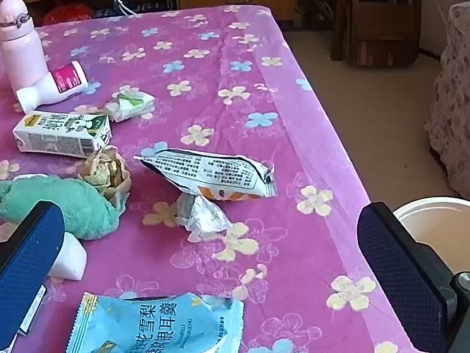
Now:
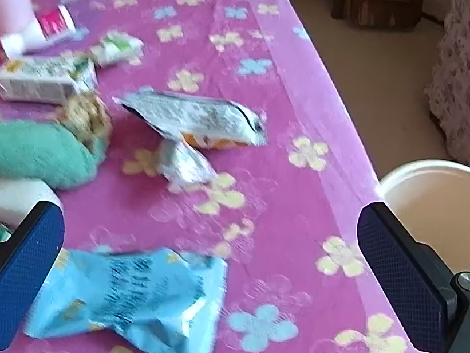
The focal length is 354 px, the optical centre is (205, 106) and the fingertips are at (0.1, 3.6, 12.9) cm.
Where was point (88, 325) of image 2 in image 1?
out of view
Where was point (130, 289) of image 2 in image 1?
[158, 330]
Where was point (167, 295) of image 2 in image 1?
[192, 334]
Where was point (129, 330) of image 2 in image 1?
out of view
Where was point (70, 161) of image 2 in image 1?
[94, 215]
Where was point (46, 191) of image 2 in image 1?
[73, 242]
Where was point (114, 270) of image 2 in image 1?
[142, 313]
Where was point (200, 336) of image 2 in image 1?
out of view
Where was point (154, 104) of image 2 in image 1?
[171, 160]
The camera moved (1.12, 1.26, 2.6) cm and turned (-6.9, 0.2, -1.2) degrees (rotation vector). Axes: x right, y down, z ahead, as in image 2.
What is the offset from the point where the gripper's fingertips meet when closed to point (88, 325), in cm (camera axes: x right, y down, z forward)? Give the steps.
Match in image 1: out of view, so can't triangulate
Depth: about 17.6 cm
Right of the camera: about -7.1 cm
Down from the camera: about 13.2 cm
Offset = (right, down, depth) - fingertips = (-7.1, 13.2, 17.6) - (0.1, 3.6, 12.9) = (-7.2, 9.6, 4.7) cm
Would the fingertips close on that exact spot? no
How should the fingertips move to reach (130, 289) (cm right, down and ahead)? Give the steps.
Match in image 1: (158, 330)
Lens distortion: noticeable, but triangulation still works here
Without the rotation = (158, 330) rotated by (6.9, -0.2, 1.2) degrees = (156, 273)
Disparity in x = 156 - 130 = 26 px
Pixels from centre = 156 - 205 = -49 px
Depth = (focal length * move right - pixels from centre * move ahead) / disparity = (354 * 1.12 - (-49) * 2.6) / 26 = (396.48 - (-127.4)) / 26 = 523.88 / 26 = 20.1 cm
Right of the camera: about -4.8 cm
Down from the camera: about 11.6 cm
Offset = (right, down, depth) - fingertips = (-4.8, 11.6, 20.1) - (0.1, 3.6, 12.9) = (-4.9, 8.0, 7.2) cm
Would the fingertips close on that exact spot? no
